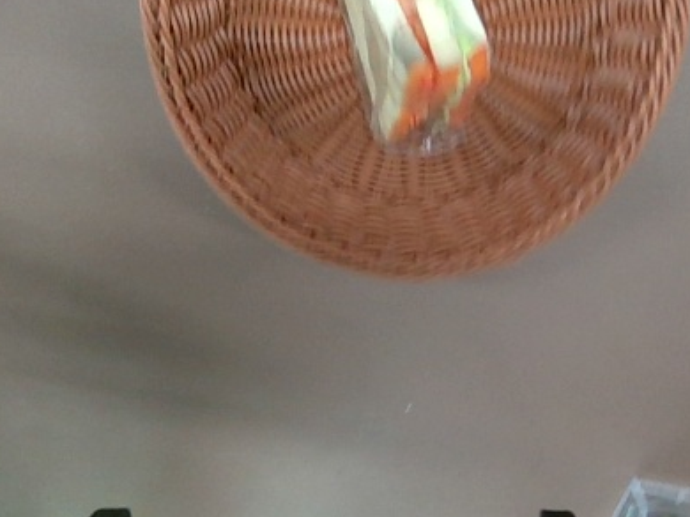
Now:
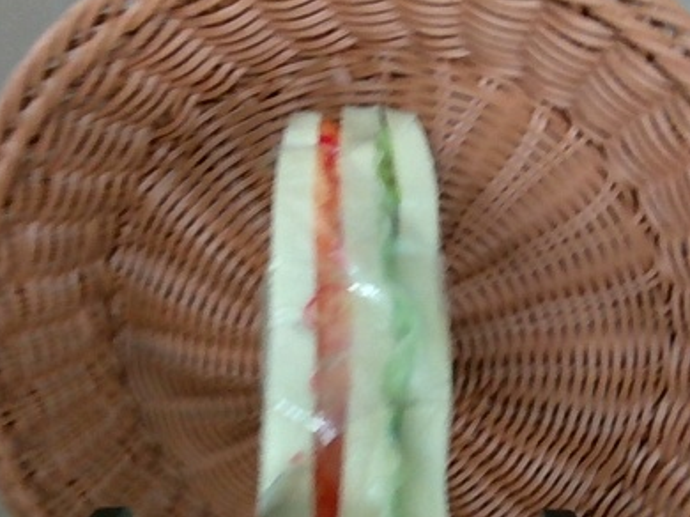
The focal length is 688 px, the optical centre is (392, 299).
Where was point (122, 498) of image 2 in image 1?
[283, 183]
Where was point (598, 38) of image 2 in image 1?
out of view
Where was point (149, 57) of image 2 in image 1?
out of view
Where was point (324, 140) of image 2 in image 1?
out of view
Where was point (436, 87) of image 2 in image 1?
out of view
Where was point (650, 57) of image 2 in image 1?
out of view
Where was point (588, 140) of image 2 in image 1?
out of view
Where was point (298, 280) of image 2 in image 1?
out of view
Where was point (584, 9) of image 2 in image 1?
out of view
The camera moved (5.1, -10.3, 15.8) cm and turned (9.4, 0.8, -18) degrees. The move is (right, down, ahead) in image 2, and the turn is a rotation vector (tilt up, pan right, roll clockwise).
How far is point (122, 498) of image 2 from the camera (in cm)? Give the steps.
In image 1: (283, 183)
Lens distortion: small
With the camera's turn undone = (283, 183) rotated by (-9.4, -0.8, 18) degrees = (298, 266)
Shift in y = 266 − 498 = -232 px
Pixels from centre = 266 − 299 = -33 px
Depth = (focal length × move down − pixels from centre × move ahead) / shift = (688 × (-10.3) − (-33) × 15.8) / (-232) = (-7086.4 − (-521.4)) / (-232) = -6565 / (-232) = 28.3 cm
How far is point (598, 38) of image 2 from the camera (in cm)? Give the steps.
In image 1: out of view, so can't triangulate
Estimated depth ≈ 20.3 cm
